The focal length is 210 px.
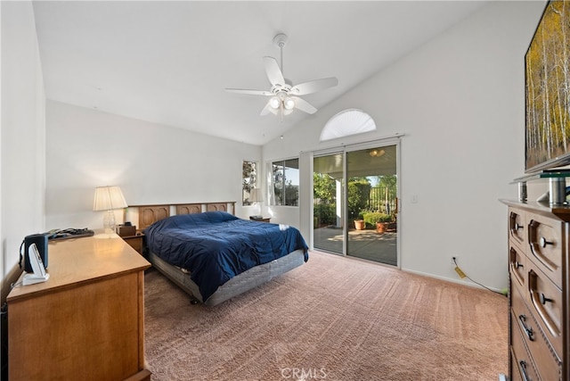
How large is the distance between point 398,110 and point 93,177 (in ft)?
15.9

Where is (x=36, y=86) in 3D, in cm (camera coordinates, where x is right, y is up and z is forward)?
(-223, 93, 185)

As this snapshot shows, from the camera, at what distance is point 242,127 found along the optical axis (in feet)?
14.4

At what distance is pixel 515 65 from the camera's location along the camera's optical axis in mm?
2402

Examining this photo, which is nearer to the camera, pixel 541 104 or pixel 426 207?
pixel 541 104

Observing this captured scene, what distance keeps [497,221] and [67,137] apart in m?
5.88

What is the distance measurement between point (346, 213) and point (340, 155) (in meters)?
1.13

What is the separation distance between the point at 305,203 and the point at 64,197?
3981mm

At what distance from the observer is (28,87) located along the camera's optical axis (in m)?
1.52

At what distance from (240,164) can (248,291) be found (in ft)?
10.8

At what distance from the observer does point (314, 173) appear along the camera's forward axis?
14.9 feet

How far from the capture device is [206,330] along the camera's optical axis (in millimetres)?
1872

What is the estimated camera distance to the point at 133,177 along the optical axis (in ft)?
11.6

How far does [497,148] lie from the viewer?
2539 mm

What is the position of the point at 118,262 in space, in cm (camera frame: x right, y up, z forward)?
(-105, -45, 130)

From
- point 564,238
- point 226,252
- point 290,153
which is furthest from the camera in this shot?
point 290,153

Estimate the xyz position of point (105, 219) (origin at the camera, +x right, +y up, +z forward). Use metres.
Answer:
(-2.69, -0.43, 3.11)

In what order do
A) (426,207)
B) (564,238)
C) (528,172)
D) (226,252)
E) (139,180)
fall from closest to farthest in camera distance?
(564,238) < (528,172) < (226,252) < (426,207) < (139,180)

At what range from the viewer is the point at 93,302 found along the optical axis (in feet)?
3.52

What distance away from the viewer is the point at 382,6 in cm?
235

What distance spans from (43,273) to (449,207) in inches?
155

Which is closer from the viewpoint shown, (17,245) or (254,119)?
(17,245)
